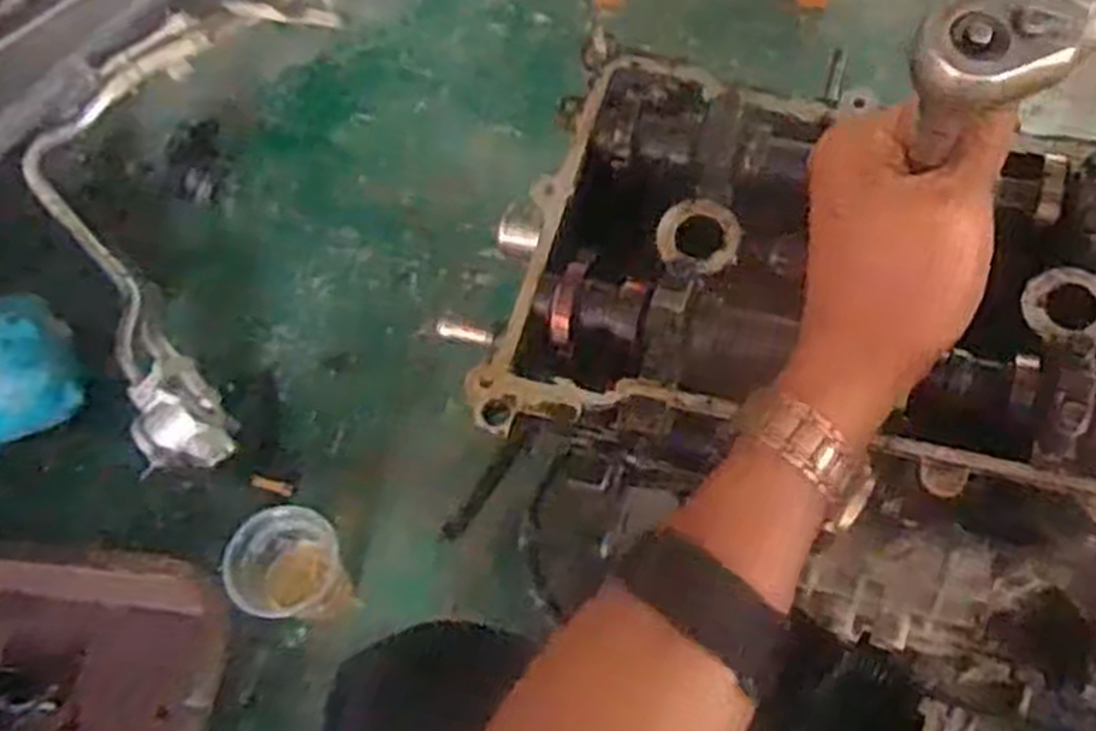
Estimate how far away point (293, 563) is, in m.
0.822
